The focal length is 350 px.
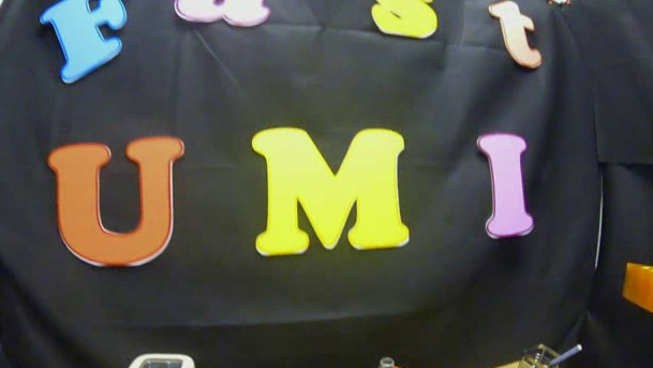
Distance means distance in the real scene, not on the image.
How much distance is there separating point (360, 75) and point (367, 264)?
449 millimetres

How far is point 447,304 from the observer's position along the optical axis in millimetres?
717

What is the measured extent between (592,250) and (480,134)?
19.90 inches

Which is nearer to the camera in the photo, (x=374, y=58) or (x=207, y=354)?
(x=207, y=354)

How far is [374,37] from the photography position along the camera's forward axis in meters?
0.708

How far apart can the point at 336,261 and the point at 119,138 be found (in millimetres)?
511

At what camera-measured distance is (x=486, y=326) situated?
74.8 centimetres

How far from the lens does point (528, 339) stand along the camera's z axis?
0.752 m

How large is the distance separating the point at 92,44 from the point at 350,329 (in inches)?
35.35

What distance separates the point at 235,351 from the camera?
0.596m

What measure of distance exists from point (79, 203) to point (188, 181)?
23.1cm

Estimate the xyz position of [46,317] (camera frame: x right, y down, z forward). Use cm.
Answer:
(-59.8, 29.7, 49.7)

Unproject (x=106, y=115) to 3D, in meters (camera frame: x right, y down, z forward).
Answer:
(-0.426, -0.171, 0.567)

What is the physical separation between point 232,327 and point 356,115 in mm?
549

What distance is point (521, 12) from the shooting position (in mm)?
846

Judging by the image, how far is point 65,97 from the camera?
54.0 centimetres

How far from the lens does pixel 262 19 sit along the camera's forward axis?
2.141 feet

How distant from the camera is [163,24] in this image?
0.598 meters

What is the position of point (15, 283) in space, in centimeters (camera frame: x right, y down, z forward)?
(-66.9, 21.2, 48.0)

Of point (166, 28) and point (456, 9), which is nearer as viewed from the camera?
point (166, 28)

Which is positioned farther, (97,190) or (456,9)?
(456,9)
